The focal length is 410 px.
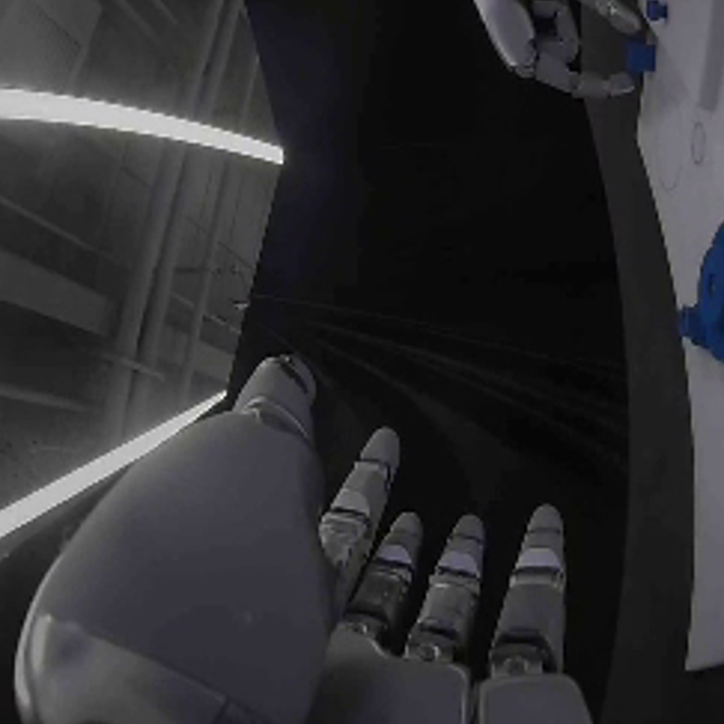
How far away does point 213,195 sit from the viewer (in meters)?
2.679

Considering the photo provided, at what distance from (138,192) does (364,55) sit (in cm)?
208.9

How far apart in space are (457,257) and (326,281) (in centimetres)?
45.6

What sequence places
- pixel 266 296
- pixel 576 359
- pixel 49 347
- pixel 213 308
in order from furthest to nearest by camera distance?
1. pixel 213 308
2. pixel 49 347
3. pixel 266 296
4. pixel 576 359

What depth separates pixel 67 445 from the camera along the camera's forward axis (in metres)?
2.256

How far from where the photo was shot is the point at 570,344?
3.459 ft

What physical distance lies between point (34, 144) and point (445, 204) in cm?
232.5

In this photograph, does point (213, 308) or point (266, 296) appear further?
point (213, 308)

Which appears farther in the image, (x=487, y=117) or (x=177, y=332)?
(x=177, y=332)

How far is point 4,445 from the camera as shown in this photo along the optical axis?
73.65 inches

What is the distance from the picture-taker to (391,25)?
45.16 inches

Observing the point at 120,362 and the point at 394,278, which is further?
the point at 120,362

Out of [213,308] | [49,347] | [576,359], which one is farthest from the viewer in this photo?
[213,308]

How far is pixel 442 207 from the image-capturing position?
128.6 cm

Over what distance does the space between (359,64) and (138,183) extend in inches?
80.80

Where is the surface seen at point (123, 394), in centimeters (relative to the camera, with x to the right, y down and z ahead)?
(-141.4, 15.2, 211.8)

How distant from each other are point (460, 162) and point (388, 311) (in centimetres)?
45.6

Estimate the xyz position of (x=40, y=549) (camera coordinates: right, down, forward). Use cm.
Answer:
(-82.4, 40.3, 78.0)

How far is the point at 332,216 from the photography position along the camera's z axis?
4.850ft

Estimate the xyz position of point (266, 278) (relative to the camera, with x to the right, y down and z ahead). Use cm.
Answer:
(-36.2, -26.1, 151.7)

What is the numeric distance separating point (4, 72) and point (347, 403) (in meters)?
2.504

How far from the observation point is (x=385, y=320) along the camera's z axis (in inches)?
50.54

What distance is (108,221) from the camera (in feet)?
7.690
